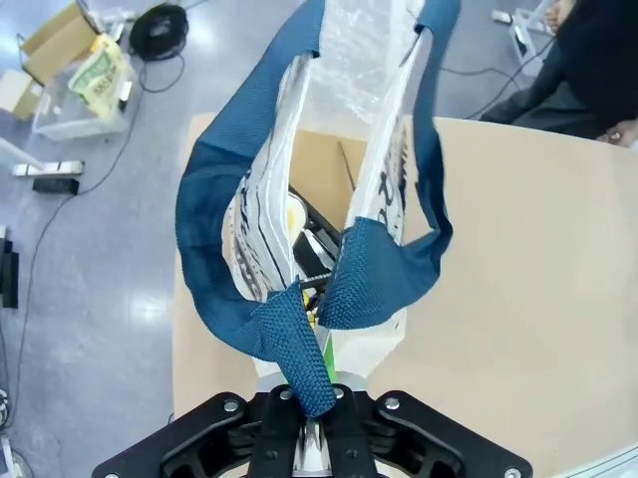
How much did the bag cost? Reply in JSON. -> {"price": null, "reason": "The photo doesn't show what the bag cost."}
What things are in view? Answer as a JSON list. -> ["bag with straps", "table", "black gripper", "cardboard box", "clear plastic bin", "coiled black cable", "person in dark clothing"]
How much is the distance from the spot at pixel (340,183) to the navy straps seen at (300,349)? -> 40.1cm
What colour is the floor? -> The floor is a bluish grey.
